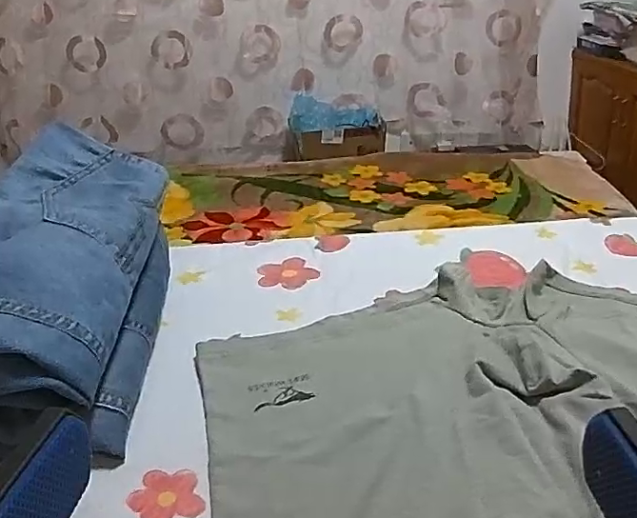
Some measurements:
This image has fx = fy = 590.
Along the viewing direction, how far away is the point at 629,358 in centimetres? Maybe 37.9 centimetres.
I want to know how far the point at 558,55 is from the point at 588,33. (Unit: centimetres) Just about 15.9 centimetres.
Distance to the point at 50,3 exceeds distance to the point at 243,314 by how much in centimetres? I'd say 139.7 centimetres.
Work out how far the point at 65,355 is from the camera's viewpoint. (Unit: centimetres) Estimated at 30.3 centimetres.
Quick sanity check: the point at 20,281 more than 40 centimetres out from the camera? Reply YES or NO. NO
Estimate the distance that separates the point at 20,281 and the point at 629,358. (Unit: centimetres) It's about 41.2 centimetres.
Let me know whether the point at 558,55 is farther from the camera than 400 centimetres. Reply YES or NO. NO
